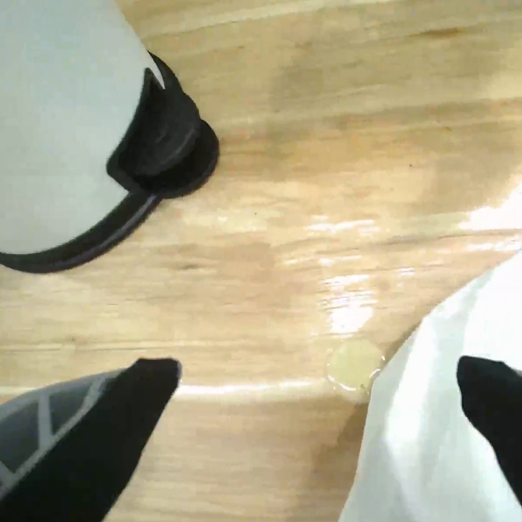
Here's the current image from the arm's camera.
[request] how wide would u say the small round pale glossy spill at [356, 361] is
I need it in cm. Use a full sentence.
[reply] The estimated width of the small round pale glossy spill at [356, 361] is 2.6 centimeters.
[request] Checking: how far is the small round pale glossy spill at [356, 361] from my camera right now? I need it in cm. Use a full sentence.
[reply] In camera coordinates, the small round pale glossy spill at [356, 361] has a depth of 22.6 centimeters.
